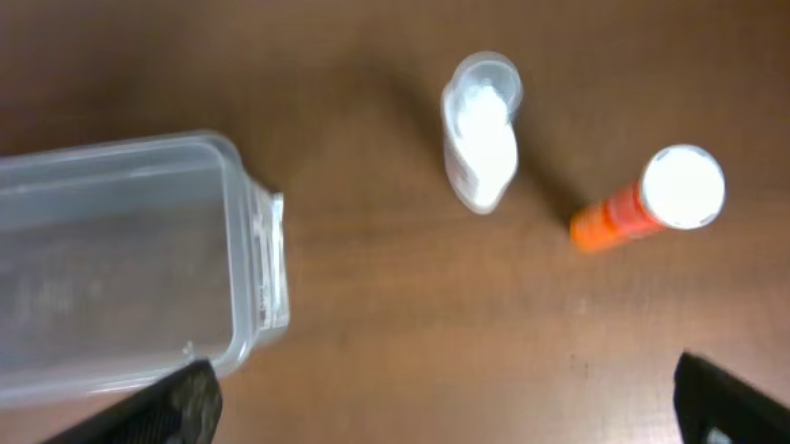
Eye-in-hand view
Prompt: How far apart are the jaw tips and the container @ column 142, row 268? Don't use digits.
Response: Thirteen inches

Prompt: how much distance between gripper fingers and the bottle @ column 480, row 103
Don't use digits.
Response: Six inches

